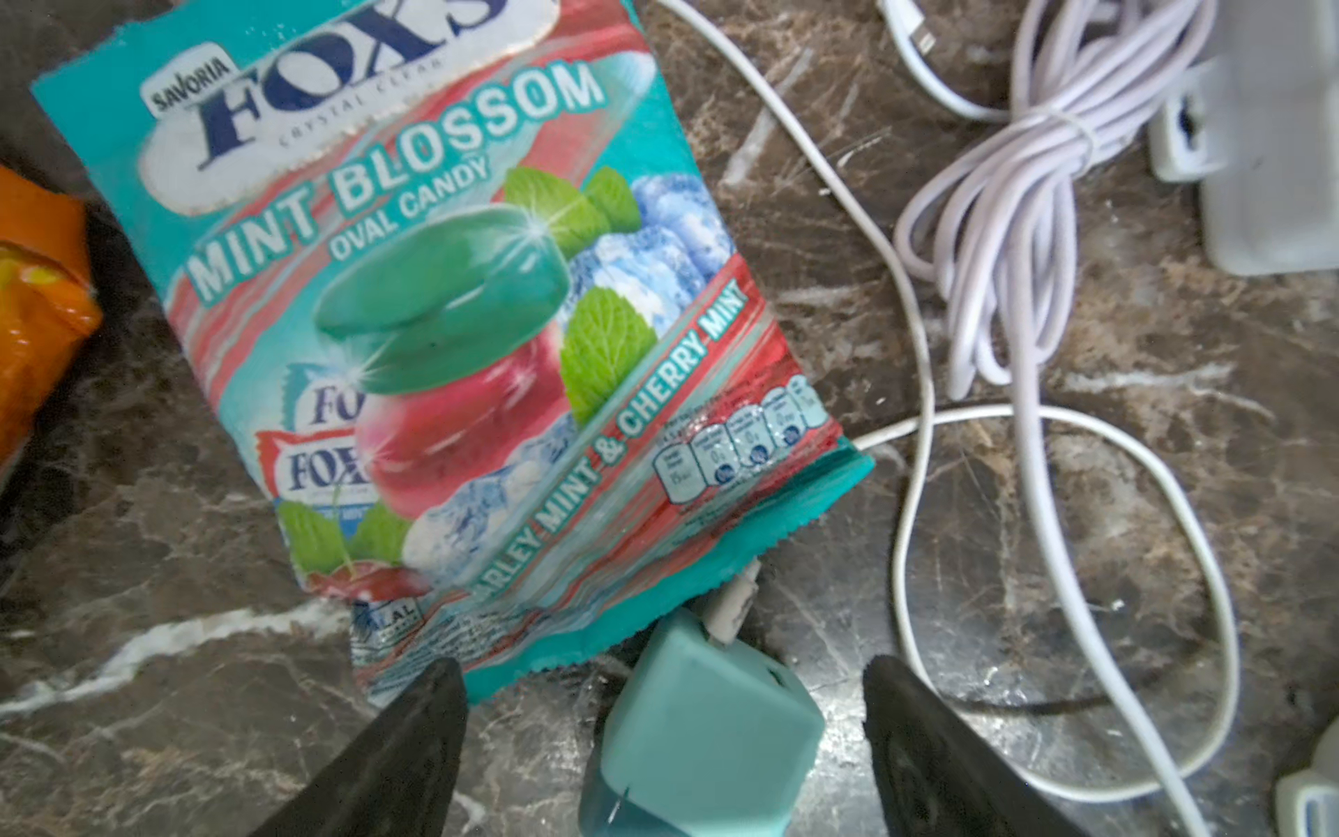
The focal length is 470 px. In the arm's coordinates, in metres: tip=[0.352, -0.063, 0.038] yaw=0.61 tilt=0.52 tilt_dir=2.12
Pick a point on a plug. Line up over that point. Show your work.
Plug: at (706, 725)
Going straight down, the gripper lands at: (659, 679)
Error right in the picture ≈ 0.010 m
Error up in the picture ≈ -0.009 m
Picture right, in the arm's axes = (cos(yaw), sin(yaw)) = (cos(0.61), sin(0.61)) = (0.820, 0.573)
Picture up, in the arm's axes = (-sin(yaw), cos(yaw)) = (-0.573, 0.820)
Move = error right × picture right + error up × picture up = 0.010 × (0.820, 0.573) + (-0.009) × (-0.573, 0.820) = (0.013, -0.002) m
New position = tip + move = (0.352, -0.063) + (0.013, -0.002) = (0.365, -0.065) m
Distance to move = √(0.013² + (-0.002)²) = 0.013 m
Already lined up (within 0.02 m)? 0.013 < 0.02, so yes
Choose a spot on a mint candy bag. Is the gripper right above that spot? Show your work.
Mint candy bag: at (450, 304)
Going straight down, the gripper lands at: (659, 679)
Error right in the picture ≈ -0.042 m
Error up in the picture ≈ 0.072 m
Picture right, in the arm's axes = (cos(yaw), sin(yaw)) = (cos(0.61), sin(0.61)) = (0.820, 0.573)
Picture up, in the arm's axes = (-sin(yaw), cos(yaw)) = (-0.573, 0.820)
Move = error right × picture right + error up × picture up = -0.042 × (0.820, 0.573) + 0.072 × (-0.573, 0.820) = (-0.076, 0.035) m
New position = tip + move = (0.352, -0.063) + (-0.076, 0.035) = (0.276, -0.028) m
Distance to move = √((-0.076)² + 0.035²) = 0.084 m
Lined up (within 0.02 m)? 0.084 ≥ 0.02, so no
